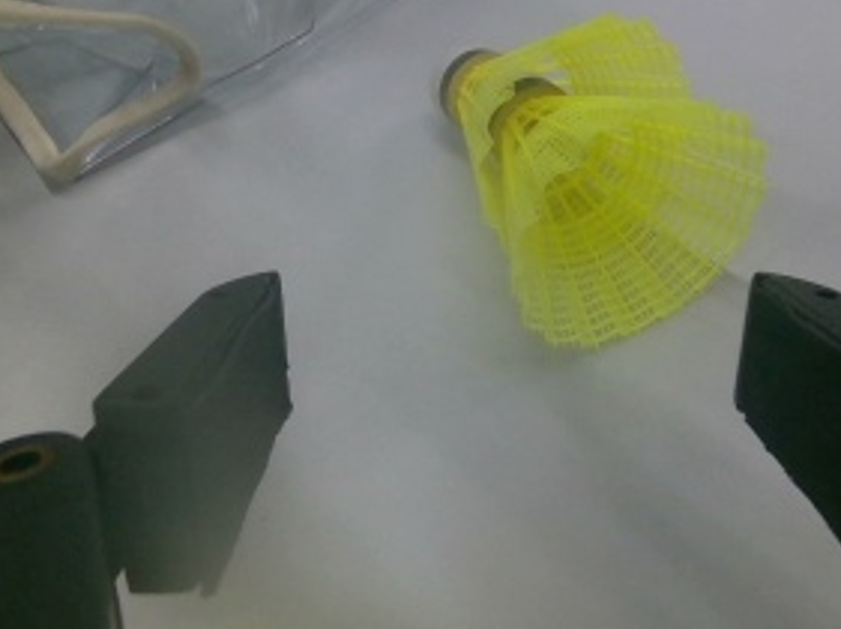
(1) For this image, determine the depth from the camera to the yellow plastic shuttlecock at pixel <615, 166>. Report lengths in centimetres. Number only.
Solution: 18.0
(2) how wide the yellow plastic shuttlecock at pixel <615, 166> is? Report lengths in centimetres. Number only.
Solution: 6.4
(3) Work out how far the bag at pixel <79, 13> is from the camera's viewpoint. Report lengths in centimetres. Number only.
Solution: 19.8
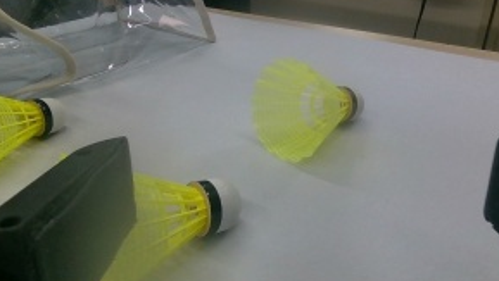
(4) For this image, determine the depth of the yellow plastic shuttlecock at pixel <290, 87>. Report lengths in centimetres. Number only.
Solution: 25.5
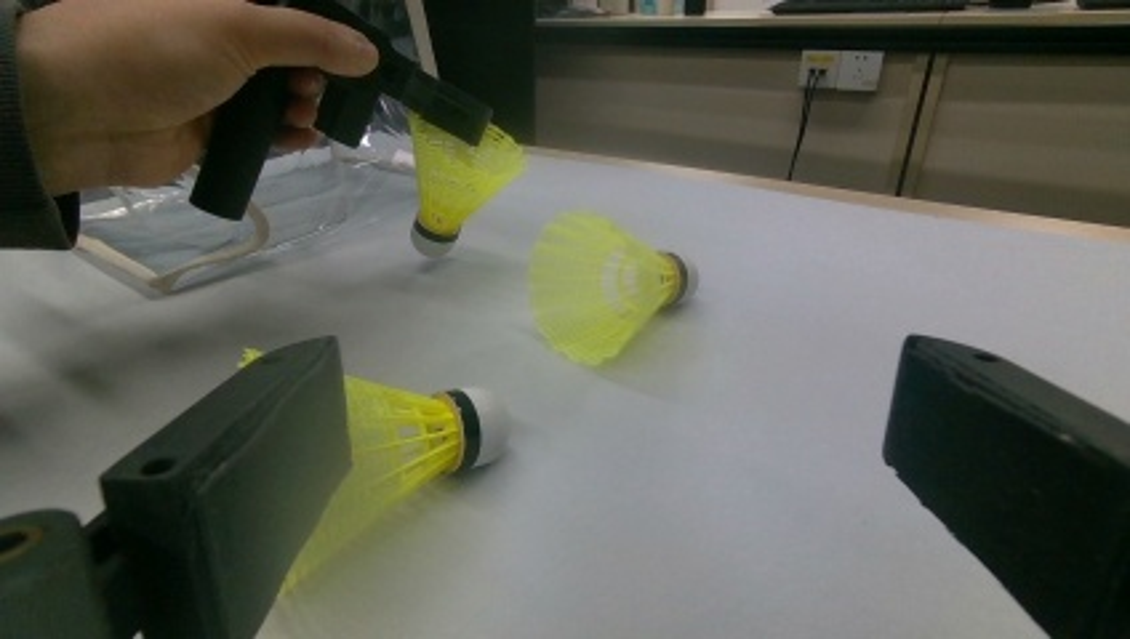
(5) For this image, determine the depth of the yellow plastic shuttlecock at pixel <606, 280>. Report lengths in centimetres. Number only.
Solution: 26.6
